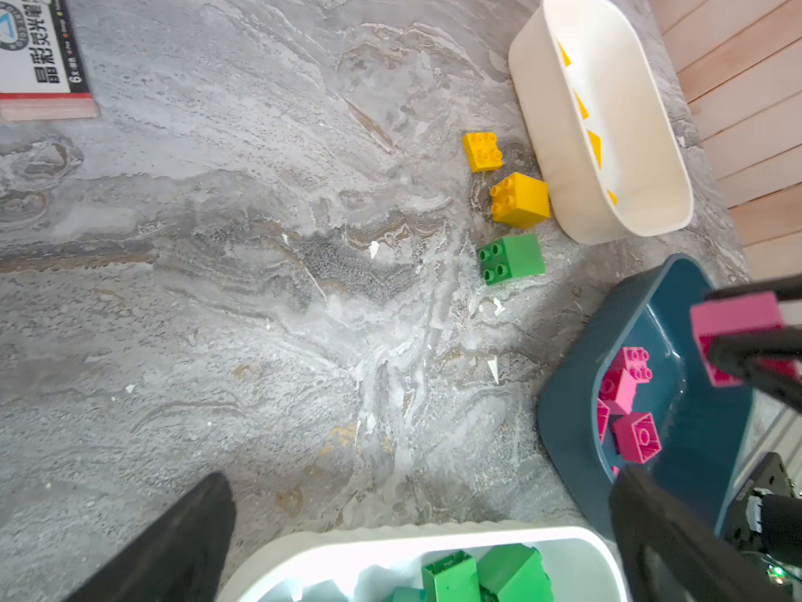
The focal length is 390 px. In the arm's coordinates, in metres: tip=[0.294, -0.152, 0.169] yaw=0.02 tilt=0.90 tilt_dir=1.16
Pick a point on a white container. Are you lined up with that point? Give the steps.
White container: at (548, 110)
Going straight down, the gripper lands at: (288, 447)
Error right in the picture ≈ 0.199 m
Error up in the picture ≈ 0.267 m
Picture right, in the arm's axes = (cos(yaw), sin(yaw)) = (cos(0.02), sin(0.02)) = (1.000, 0.020)
Picture up, in the arm's axes = (-sin(yaw), cos(yaw)) = (-0.020, 1.000)
Move = error right × picture right + error up × picture up = 0.199 × (1.000, 0.020) + 0.267 × (-0.020, 1.000) = (0.194, 0.271) m
New position = tip + move = (0.294, -0.152) + (0.194, 0.271) = (0.488, 0.119) m
Length of the move = √(0.194² + 0.271²) = 0.333 m
Lined up (within 0.02 m)? 0.333 ≥ 0.02, so no
